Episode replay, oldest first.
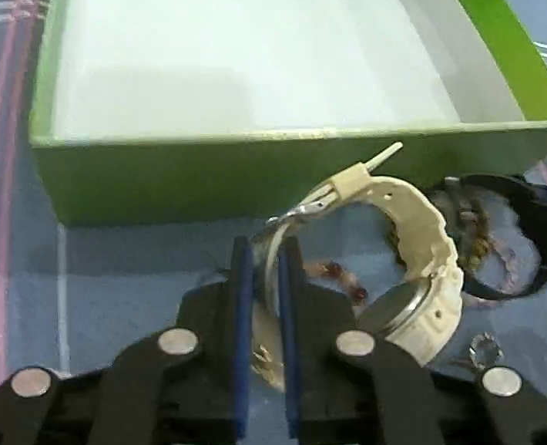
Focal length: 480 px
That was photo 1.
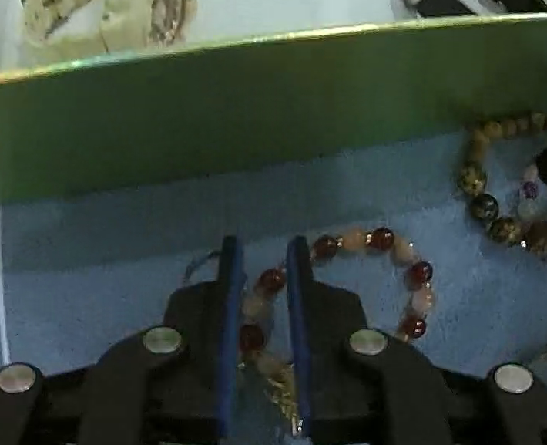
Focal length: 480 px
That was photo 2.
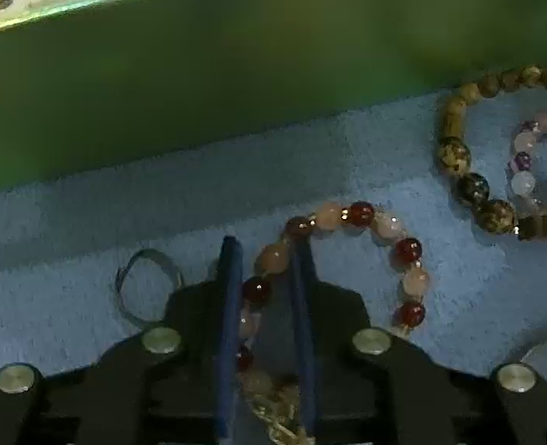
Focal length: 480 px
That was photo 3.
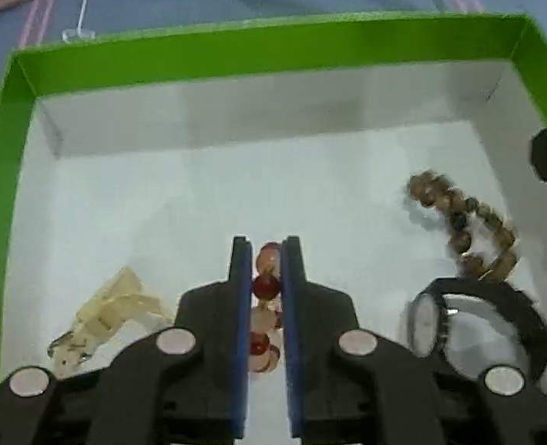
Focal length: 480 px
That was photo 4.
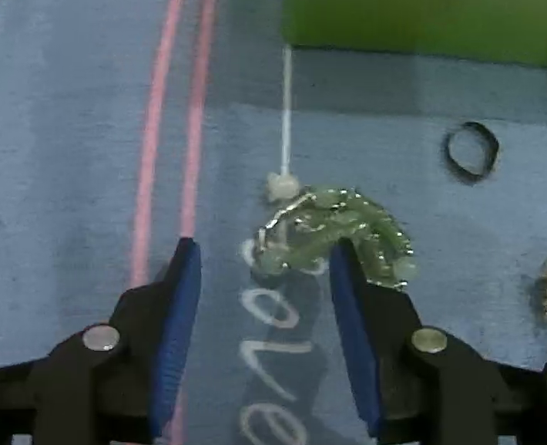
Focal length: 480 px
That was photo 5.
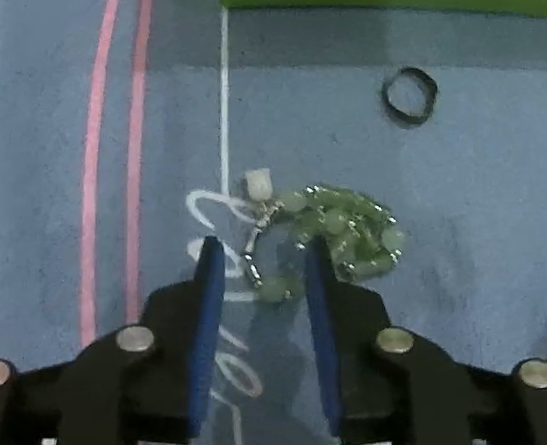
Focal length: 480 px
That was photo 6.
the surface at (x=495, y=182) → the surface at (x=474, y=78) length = 4.1 cm.
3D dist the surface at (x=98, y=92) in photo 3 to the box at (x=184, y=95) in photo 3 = 2.1 cm.
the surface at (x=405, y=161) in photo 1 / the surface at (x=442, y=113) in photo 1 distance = 11.0 cm.
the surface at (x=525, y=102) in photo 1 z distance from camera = 26.1 cm.
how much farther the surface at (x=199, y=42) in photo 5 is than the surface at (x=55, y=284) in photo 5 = 2.3 cm.
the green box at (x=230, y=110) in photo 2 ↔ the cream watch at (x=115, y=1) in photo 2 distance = 5.4 cm.
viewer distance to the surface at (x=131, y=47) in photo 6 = 15.6 cm.
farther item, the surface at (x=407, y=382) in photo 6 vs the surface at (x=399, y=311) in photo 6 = The surface at (x=399, y=311) in photo 6.
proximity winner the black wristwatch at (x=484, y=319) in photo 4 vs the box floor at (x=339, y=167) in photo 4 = The black wristwatch.
